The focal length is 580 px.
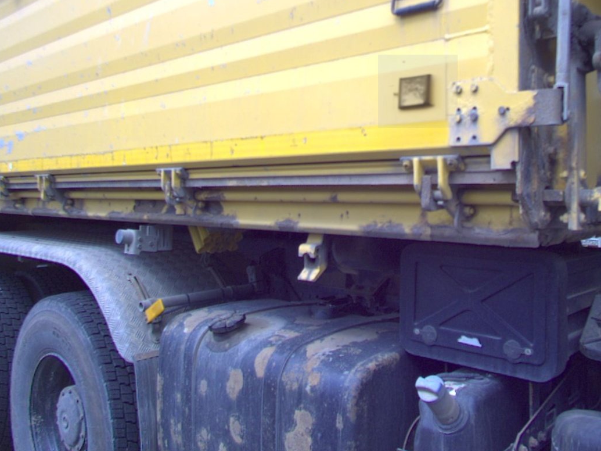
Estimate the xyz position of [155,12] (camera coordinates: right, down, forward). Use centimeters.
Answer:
(-40, -57, 160)

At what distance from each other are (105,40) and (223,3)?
0.44m

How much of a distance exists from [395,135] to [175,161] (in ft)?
2.55

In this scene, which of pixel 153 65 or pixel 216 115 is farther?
pixel 216 115

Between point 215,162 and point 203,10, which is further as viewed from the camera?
point 215,162

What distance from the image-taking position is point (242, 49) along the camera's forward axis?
187 cm

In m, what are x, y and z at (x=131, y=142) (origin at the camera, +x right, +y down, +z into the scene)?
(-0.61, -0.29, 2.13)

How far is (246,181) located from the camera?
5.15ft

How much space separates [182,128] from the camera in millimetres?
1935

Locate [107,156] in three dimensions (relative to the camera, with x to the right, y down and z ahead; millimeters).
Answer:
(-675, -238, 2076)

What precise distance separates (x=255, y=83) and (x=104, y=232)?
1.54 meters

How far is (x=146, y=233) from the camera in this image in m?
2.79

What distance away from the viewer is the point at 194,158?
73.4 inches

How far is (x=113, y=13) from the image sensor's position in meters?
1.82

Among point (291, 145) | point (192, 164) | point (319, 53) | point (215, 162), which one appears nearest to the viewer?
point (291, 145)

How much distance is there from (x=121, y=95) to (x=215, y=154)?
338 mm

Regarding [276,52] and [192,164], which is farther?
[276,52]

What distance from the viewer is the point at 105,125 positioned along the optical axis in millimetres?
1901

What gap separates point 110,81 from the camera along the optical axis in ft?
5.84

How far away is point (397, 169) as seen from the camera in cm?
139

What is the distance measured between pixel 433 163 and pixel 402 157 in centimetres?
13

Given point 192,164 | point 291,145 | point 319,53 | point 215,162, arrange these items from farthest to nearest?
point 215,162
point 319,53
point 192,164
point 291,145

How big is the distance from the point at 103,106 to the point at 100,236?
117cm
